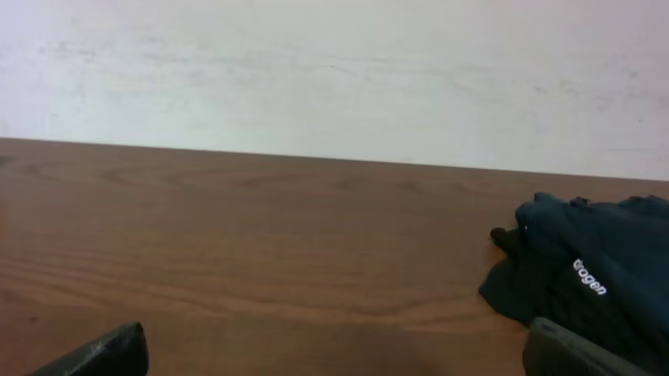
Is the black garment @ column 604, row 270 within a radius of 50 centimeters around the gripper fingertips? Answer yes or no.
yes
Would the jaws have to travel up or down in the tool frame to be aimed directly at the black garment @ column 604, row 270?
down
